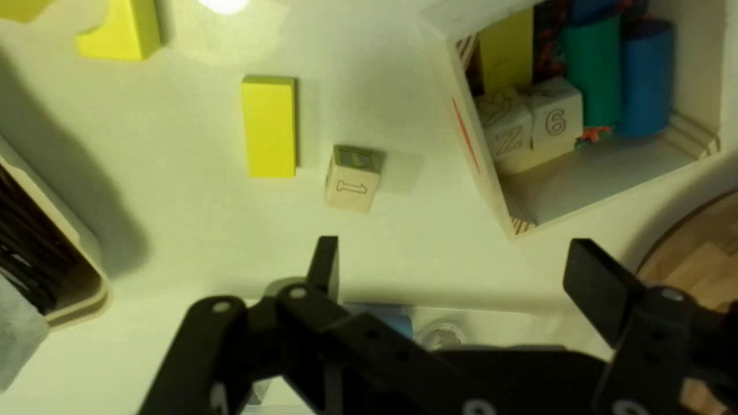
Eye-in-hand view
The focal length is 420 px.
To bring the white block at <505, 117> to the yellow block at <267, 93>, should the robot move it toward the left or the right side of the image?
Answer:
left
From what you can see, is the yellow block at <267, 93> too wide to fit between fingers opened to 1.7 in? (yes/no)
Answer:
no
